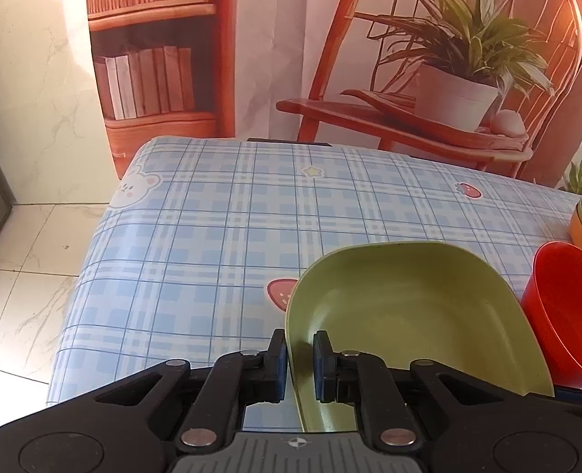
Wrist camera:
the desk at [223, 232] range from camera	23.6 centimeters
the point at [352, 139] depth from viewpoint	50.8 centimeters
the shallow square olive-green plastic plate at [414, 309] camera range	18.0 centimeters
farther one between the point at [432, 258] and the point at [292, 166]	the point at [292, 166]
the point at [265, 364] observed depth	10.0 centimeters
